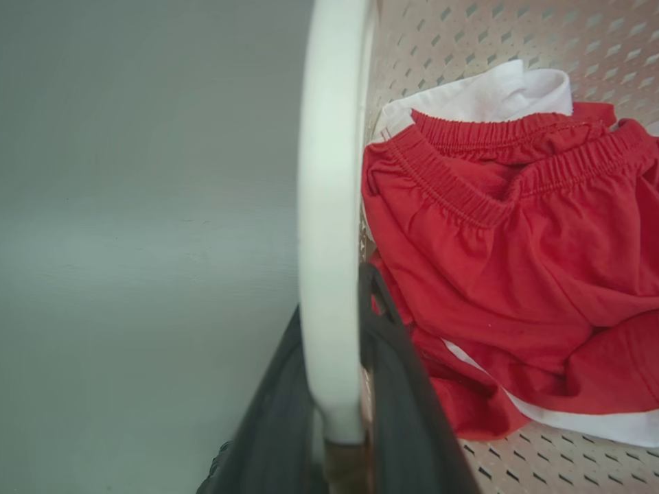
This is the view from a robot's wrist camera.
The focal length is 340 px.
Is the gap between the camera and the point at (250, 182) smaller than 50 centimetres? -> Yep
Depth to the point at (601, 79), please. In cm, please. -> 19.1 centimetres
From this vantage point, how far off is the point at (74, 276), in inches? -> 8.8 inches
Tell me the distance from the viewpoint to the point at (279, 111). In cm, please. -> 24.0 centimetres
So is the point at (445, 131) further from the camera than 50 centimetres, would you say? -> Nope
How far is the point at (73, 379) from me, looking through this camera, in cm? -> 21.9 centimetres
